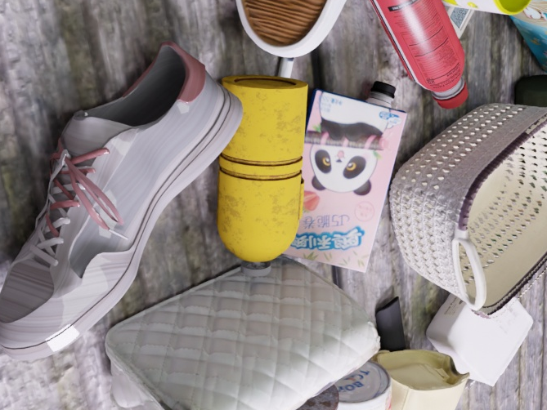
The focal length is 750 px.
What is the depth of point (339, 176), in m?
0.672
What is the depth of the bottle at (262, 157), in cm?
62.4
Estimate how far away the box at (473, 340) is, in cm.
94.7
